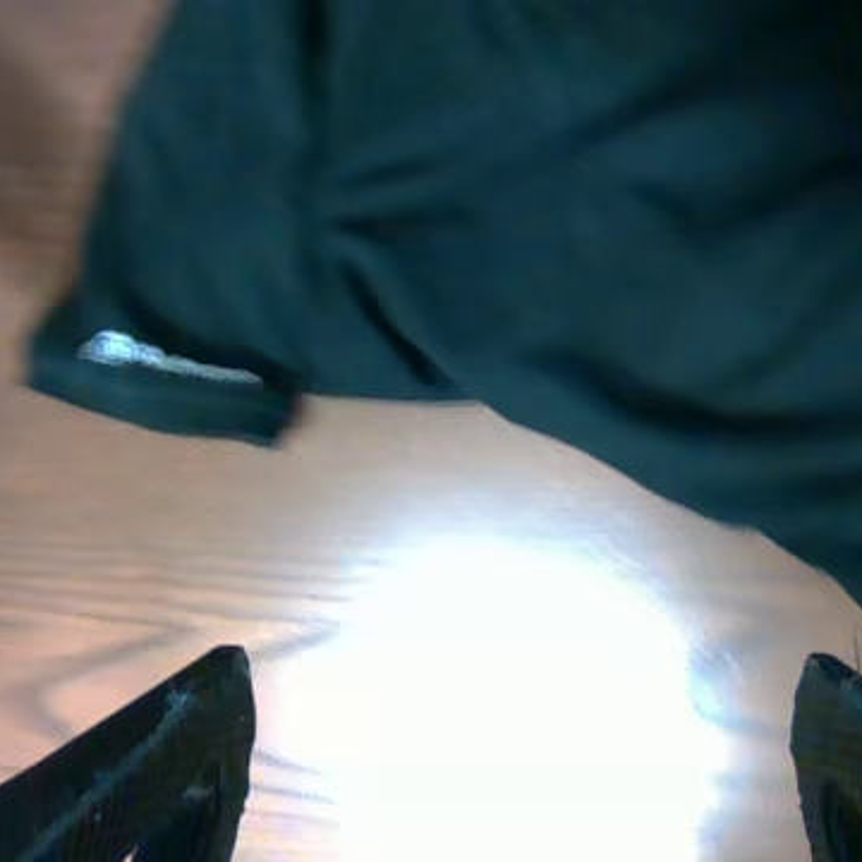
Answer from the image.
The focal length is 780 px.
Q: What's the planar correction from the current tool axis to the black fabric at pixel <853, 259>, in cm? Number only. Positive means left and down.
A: -13.2, -0.3
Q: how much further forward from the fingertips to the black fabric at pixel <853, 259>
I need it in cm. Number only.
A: 24.5
